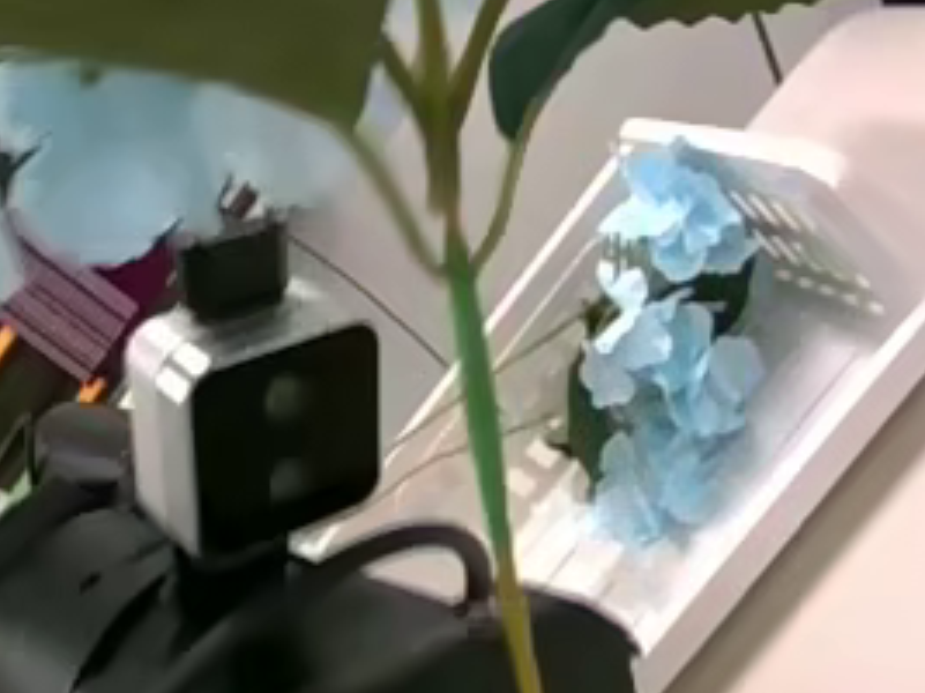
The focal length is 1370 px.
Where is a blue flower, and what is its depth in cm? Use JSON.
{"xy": [684, 223], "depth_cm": 73.5}
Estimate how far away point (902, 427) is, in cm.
67.1
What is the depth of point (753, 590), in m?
0.69
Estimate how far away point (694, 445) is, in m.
0.75
